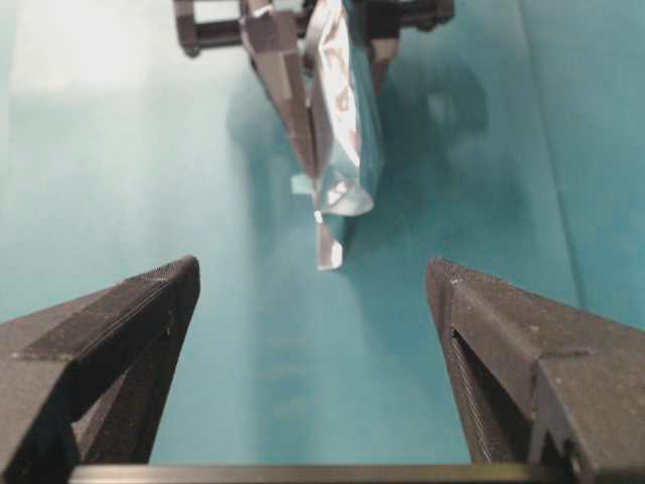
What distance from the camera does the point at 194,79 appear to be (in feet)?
1.349

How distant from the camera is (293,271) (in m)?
0.373

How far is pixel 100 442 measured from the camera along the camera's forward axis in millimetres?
119

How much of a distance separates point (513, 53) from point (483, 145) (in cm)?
6.7

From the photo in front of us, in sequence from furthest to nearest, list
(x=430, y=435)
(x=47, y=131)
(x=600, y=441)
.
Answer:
(x=47, y=131)
(x=430, y=435)
(x=600, y=441)

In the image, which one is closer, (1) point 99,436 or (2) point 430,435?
(1) point 99,436

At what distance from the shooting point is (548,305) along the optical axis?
0.112 metres

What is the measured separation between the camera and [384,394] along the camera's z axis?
1.155ft

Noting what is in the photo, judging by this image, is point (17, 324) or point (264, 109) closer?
point (17, 324)

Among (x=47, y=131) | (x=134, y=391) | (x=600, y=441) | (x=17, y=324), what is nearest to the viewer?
(x=600, y=441)

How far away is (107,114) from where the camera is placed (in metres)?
0.405

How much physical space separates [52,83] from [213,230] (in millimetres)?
145

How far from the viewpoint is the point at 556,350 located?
0.303 feet

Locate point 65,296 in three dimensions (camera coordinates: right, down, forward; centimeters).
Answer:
(-14.4, 2.6, 37.2)

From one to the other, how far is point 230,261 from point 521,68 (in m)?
0.217

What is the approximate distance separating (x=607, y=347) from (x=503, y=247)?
290 millimetres

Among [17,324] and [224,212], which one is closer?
[17,324]

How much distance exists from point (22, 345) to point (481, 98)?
35.5 cm

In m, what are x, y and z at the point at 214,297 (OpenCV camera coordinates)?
(-0.059, 0.026, 0.370)

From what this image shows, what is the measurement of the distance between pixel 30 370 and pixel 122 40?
376mm

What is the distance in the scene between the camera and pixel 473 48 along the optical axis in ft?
1.355

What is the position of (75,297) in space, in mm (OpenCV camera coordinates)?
(-138, 26, 372)

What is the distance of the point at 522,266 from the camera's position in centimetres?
37.1
